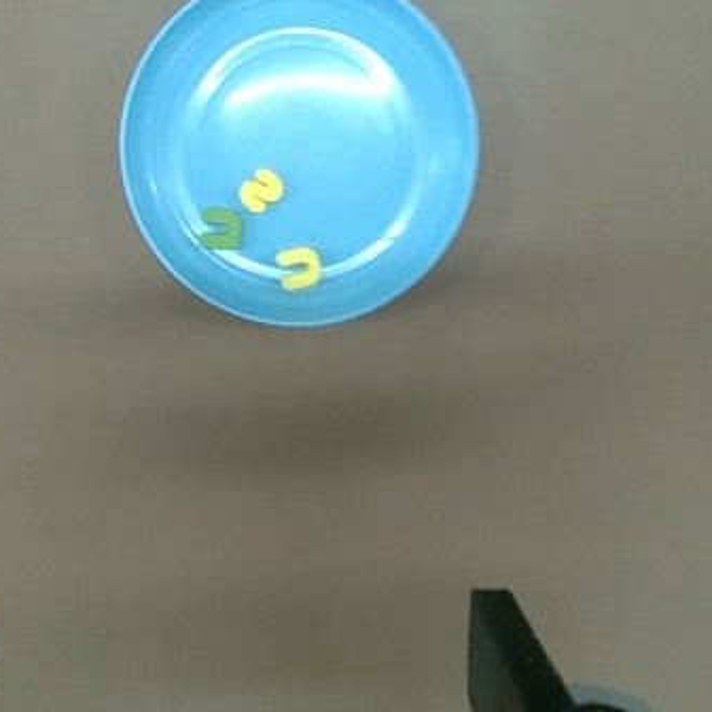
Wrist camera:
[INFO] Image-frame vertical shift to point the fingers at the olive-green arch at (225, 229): up
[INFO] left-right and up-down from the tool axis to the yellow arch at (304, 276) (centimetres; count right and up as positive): (+2, +5)
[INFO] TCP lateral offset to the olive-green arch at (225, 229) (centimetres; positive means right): -2
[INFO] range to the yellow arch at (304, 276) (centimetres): 48
